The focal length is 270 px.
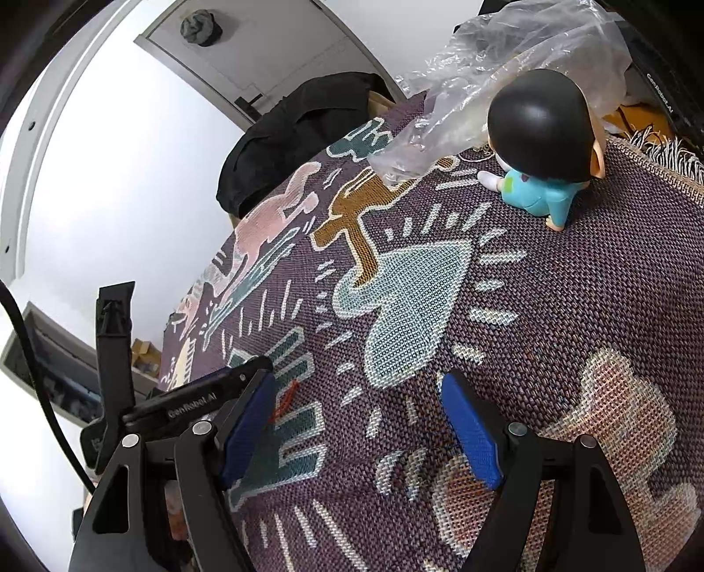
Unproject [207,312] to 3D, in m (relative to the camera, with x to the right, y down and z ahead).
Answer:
(-0.272, 0.018, 0.445)

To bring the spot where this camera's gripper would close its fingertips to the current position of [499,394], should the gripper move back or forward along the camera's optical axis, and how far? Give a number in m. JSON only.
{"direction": "back", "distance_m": 0.024}

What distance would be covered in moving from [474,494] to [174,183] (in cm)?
192.3

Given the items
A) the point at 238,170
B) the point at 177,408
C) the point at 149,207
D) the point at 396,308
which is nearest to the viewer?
the point at 177,408

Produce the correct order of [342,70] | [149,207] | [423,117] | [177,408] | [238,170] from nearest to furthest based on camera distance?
1. [177,408]
2. [423,117]
3. [238,170]
4. [342,70]
5. [149,207]

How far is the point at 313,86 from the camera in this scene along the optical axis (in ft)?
1.599

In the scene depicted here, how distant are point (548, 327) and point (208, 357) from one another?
1.280 feet

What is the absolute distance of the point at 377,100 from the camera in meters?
0.478

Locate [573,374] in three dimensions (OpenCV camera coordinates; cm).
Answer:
(9.3, 3.1, 8.6)

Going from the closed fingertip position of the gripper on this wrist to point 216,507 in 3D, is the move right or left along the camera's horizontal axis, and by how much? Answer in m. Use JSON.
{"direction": "left", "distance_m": 0.032}

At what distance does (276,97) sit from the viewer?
1178mm

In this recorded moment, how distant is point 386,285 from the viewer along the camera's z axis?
193 mm

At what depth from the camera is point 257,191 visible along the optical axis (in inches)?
22.61

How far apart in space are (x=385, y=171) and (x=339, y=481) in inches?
9.73

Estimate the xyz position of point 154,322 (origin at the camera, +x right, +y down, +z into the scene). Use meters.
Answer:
(-1.794, 0.175, 1.924)

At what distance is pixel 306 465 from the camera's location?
14.9 cm

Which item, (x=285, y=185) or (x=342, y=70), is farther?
(x=342, y=70)

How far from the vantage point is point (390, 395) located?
14.4 centimetres

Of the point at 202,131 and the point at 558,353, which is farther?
the point at 202,131

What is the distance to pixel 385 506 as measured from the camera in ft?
0.351

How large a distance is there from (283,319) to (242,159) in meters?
0.536

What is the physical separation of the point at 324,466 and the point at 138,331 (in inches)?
106.21

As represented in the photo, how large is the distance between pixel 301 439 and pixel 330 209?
0.257 metres

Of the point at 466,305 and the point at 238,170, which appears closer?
the point at 466,305

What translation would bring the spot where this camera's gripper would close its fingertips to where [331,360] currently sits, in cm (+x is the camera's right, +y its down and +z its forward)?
(-1.8, 0.4, 5.9)

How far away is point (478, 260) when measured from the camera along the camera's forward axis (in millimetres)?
153

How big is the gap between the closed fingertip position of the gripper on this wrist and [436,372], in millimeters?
42
